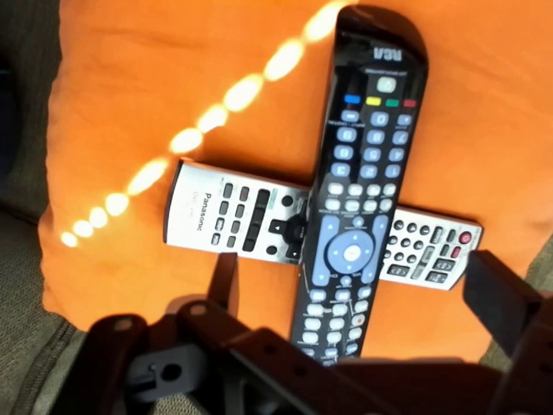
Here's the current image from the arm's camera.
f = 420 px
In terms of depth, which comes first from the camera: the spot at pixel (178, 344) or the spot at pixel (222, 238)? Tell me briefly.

It's the spot at pixel (178, 344).

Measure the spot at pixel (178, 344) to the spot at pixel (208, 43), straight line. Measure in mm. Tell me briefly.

Looks like 152 mm.

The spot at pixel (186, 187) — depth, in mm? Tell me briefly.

I'd estimate 220 mm.

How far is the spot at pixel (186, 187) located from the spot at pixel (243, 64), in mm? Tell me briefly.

Around 69 mm.

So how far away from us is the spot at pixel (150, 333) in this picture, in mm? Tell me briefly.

Its depth is about 111 mm.

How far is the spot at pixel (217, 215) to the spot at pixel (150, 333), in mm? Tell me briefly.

About 122 mm, straight-line.

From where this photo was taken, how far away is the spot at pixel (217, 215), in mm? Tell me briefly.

Estimated at 229 mm.

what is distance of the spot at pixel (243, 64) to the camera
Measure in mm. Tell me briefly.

Approximately 212 mm.

